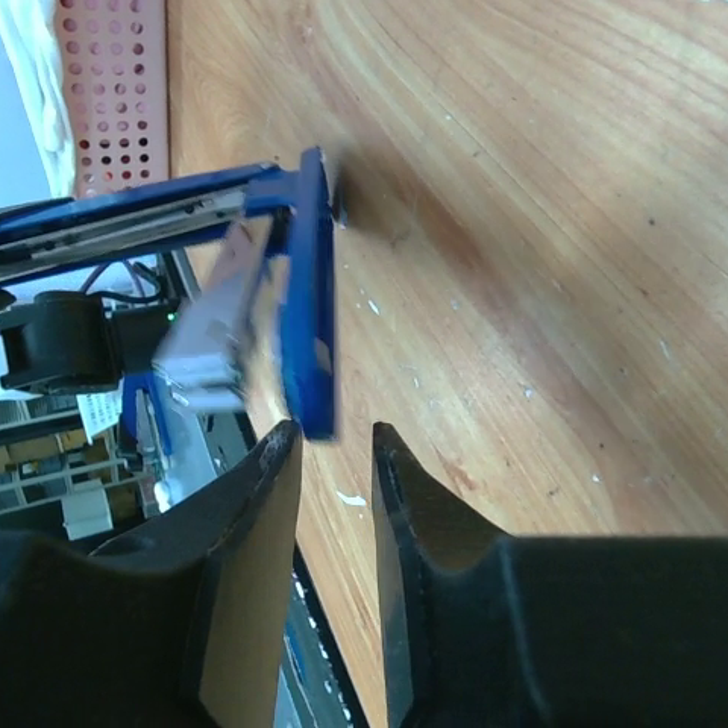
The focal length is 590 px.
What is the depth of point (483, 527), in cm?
8.3
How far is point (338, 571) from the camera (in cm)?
32.9
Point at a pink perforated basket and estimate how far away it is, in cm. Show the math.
Pixel: (111, 38)
Endpoints: (66, 98), (166, 95)
Apparent size = sqrt((166 - 66)**2 + (98 - 95)**2) = 100 px
Actual size ~ 7.6 cm
Distance = focal length * actual size / apparent size = 590 * 7.6 / 100 = 44.8 cm
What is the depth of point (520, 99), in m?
0.148
